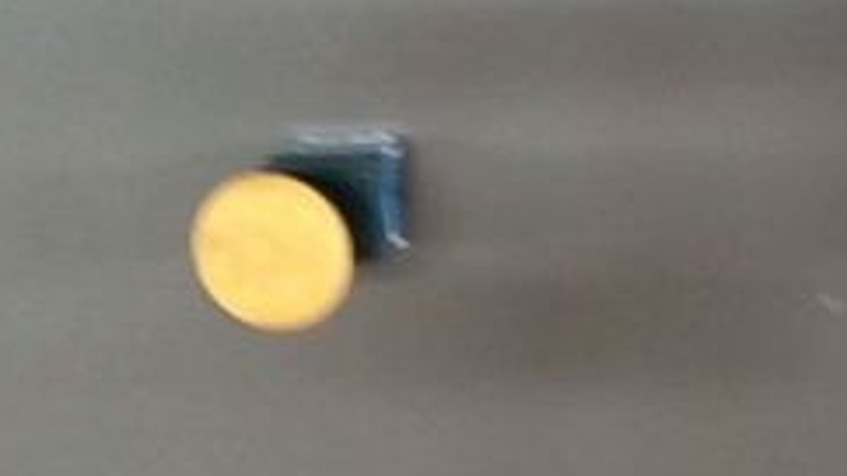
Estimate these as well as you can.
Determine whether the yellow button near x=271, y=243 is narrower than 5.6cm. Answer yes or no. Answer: yes
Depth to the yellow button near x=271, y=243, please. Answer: approximately 32.9cm
